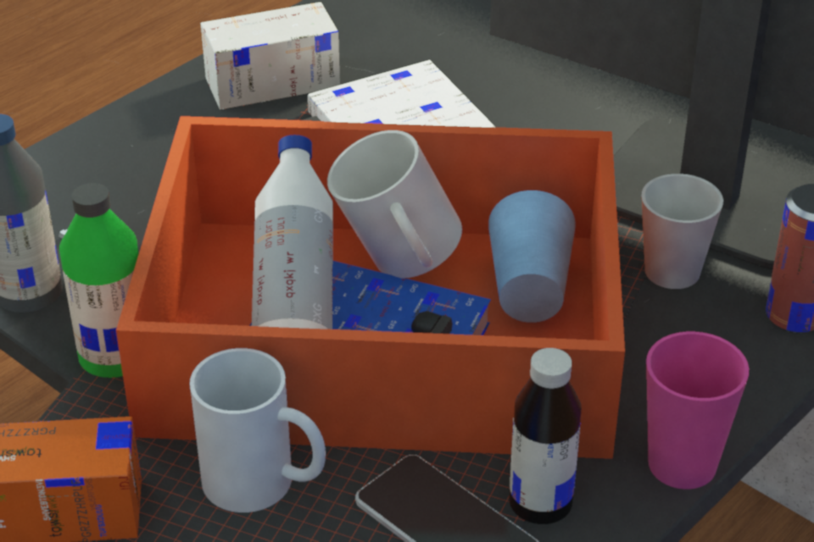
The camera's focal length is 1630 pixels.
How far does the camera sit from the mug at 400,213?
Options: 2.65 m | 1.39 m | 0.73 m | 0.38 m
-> 1.39 m
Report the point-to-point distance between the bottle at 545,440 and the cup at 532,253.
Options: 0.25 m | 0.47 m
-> 0.25 m
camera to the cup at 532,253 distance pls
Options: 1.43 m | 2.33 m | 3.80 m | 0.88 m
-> 1.43 m
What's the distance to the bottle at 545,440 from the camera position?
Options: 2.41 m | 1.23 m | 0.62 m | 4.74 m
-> 1.23 m
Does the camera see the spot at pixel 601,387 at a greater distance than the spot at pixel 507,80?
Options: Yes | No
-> No
